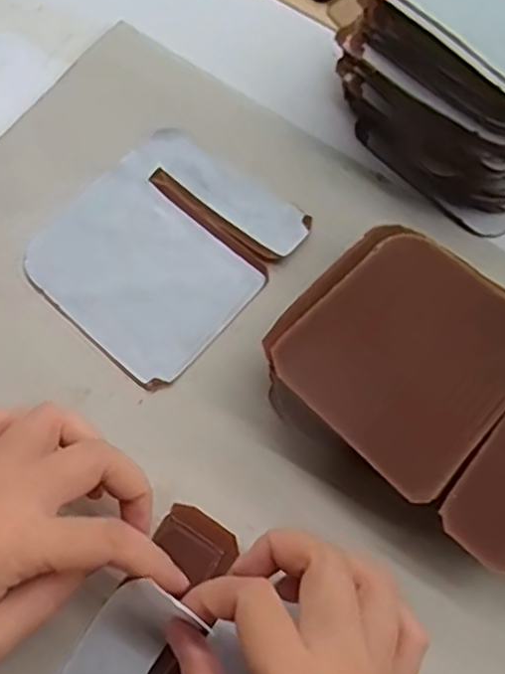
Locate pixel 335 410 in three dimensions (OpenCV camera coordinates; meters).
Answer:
(0.038, 0.034, 0.302)

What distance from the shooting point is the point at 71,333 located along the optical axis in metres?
0.33

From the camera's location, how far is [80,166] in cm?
35.4

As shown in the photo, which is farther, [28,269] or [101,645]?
[28,269]

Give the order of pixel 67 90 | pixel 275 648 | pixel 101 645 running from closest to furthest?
pixel 275 648 → pixel 101 645 → pixel 67 90

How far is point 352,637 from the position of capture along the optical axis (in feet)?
0.78

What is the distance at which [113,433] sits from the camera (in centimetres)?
31.2

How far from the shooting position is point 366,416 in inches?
12.00

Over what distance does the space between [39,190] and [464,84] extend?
0.734 ft

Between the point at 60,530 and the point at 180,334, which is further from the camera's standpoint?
the point at 180,334

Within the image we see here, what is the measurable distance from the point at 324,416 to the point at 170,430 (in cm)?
7.7

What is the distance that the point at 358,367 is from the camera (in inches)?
12.25

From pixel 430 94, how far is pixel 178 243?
149 mm

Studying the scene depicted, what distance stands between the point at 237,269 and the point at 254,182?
5.7 cm

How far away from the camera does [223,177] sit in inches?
14.63

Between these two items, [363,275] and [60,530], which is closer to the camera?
[60,530]

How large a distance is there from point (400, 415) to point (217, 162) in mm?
176

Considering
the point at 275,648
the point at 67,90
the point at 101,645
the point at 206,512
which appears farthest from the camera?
the point at 67,90

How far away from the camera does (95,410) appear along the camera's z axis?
1.029 ft

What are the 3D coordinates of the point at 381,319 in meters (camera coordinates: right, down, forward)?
(0.061, -0.008, 0.317)

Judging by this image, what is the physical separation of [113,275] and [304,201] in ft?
0.38

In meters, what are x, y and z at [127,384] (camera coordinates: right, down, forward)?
(-0.063, 0.024, 0.322)

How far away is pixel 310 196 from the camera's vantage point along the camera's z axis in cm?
37.4
